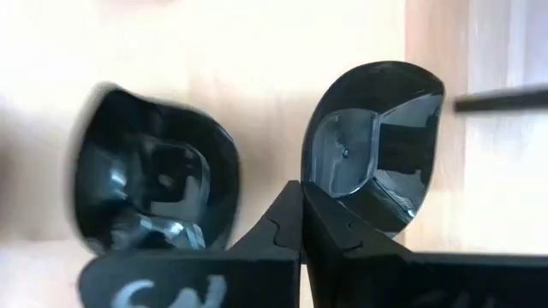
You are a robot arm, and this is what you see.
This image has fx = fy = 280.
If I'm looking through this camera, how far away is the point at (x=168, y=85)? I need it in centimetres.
16

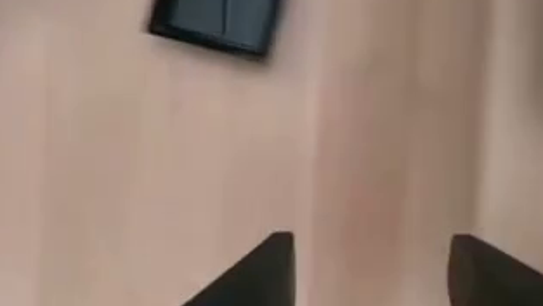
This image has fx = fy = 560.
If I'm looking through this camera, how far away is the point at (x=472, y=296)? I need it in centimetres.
9

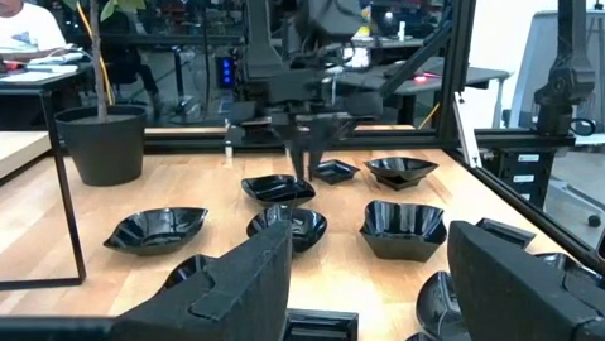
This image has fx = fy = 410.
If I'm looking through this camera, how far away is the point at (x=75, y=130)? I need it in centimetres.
59

